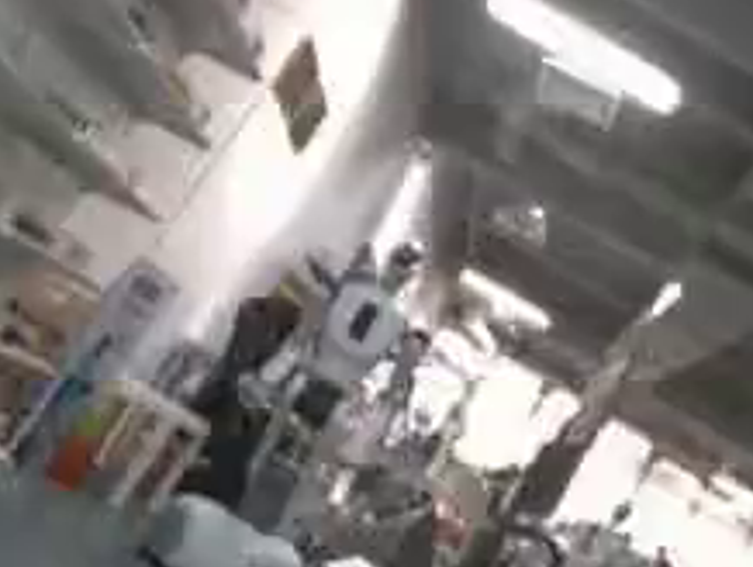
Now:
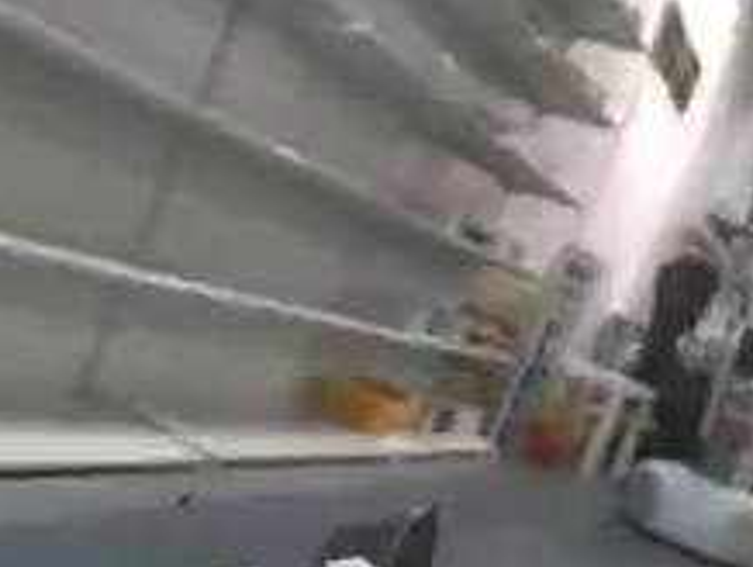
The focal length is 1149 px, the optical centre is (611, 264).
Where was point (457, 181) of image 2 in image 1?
[20, 167]
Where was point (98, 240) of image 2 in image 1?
out of view
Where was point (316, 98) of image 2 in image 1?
out of view
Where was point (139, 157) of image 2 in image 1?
out of view
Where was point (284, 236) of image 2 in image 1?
out of view
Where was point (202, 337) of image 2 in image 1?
out of view
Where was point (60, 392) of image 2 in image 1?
out of view
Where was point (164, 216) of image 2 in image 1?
out of view
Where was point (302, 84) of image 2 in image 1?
out of view
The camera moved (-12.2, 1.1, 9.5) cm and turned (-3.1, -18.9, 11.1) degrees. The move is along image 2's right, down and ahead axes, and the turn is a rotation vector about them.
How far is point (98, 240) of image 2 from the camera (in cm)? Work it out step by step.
Match in image 1: out of view, so can't triangulate
Depth ≈ 220.5 cm
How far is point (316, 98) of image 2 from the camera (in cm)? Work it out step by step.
Match in image 1: out of view, so can't triangulate
Depth ≈ 277.8 cm
